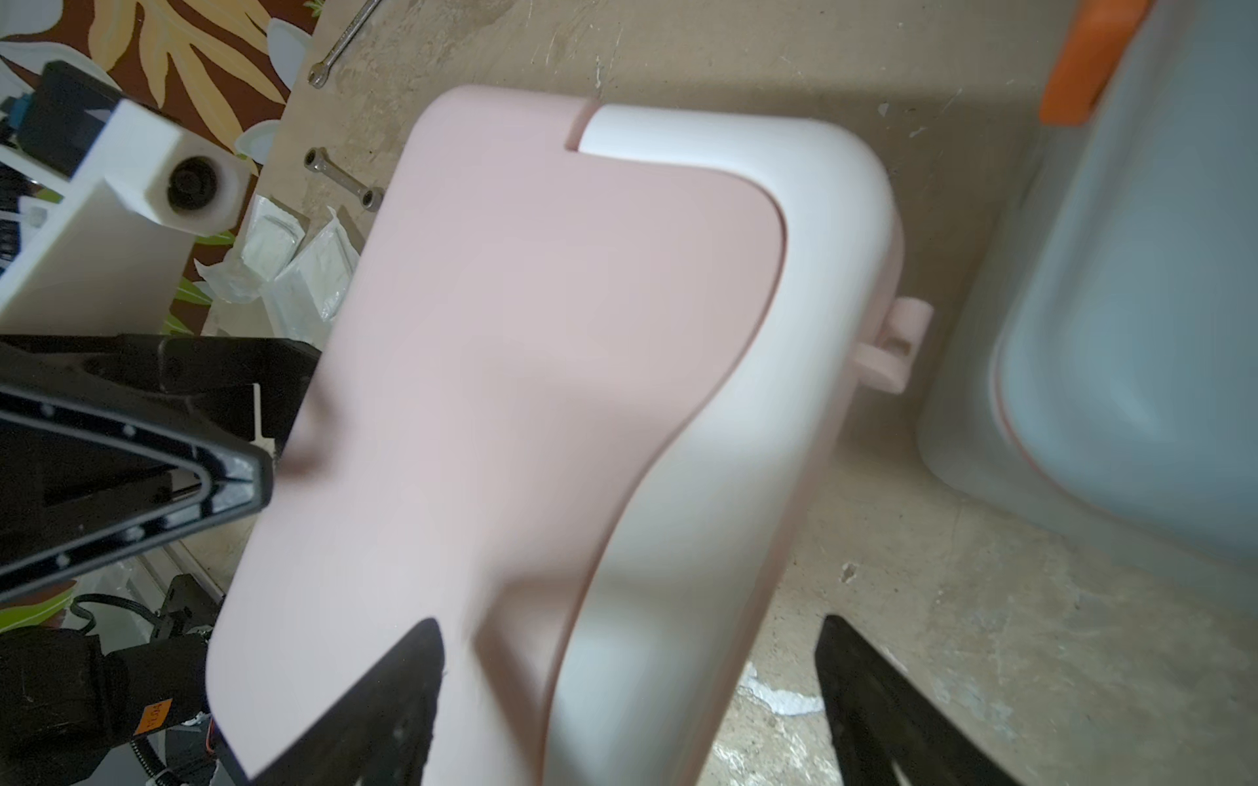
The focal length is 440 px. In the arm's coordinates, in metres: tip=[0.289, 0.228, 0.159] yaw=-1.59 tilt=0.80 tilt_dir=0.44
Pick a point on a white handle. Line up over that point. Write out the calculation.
White handle: pixel (626, 701)
Where the gripper would land: (628, 643)
Offset right in the picture ≈ 0.003 m
Offset up in the picture ≈ -0.008 m
Picture right, in the arm's axes = (cos(yaw), sin(yaw)) = (cos(-1.59), sin(-1.59)) = (-0.019, -1.000)
Picture up, in the arm's axes = (-sin(yaw), cos(yaw)) = (1.000, -0.019)
Move = offset right × picture right + offset up × picture up = 0.003 × (-0.019, -1.000) + (-0.008) × (1.000, -0.019) = (-0.008, -0.003) m
Target = tip + move = (0.289, 0.228) + (-0.008, -0.003) = (0.281, 0.225) m
Length of the move = √((-0.008)² + (-0.003)²) = 0.009 m
Lined up already (within 0.02 m)? 0.009 < 0.02, so yes
